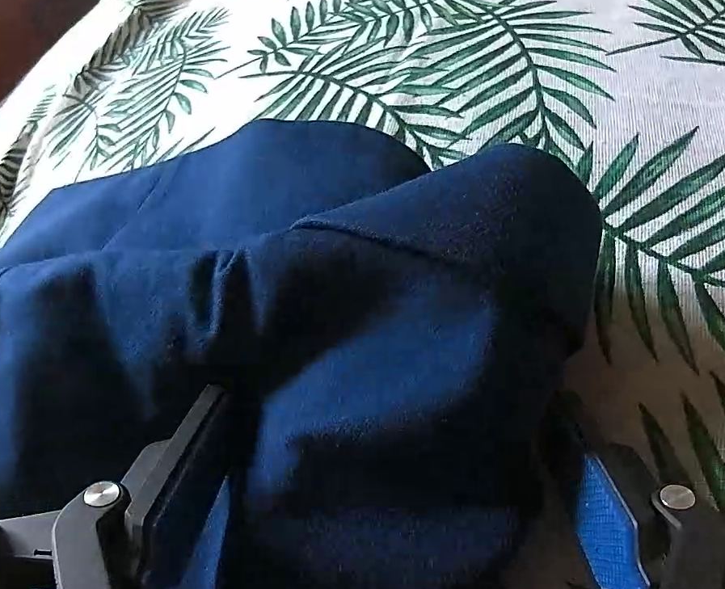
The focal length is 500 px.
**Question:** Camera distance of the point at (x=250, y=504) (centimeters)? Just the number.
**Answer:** 9.3

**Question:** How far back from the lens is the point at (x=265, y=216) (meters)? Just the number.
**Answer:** 0.142

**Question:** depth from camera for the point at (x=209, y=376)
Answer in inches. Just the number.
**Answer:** 4.3

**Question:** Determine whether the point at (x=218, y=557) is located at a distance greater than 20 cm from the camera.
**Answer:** no

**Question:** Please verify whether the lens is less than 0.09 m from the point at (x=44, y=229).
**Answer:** no

